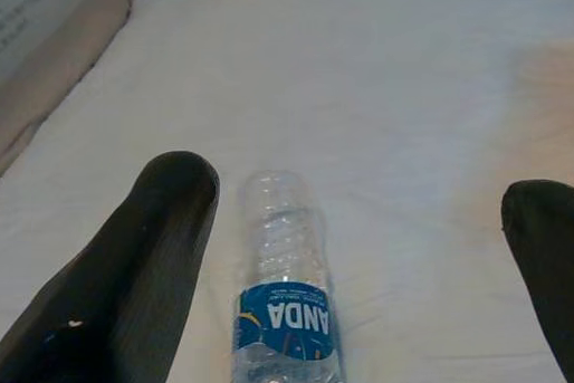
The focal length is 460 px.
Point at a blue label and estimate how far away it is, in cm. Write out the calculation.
Pixel: (284, 316)
Edges: (236, 318), (330, 322)
Apparent span = √((330 − 236)² + (322 − 318)²) = 94 px
Actual span ≈ 5.6 cm
Depth = focal length × actual span ÷ apparent span = 460 × 5.6 ÷ 94 = 27.4 cm
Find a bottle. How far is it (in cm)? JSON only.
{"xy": [288, 377], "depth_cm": 25.4}
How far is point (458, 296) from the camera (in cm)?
29.5
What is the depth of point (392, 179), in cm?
39.6
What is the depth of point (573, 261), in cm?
7.9
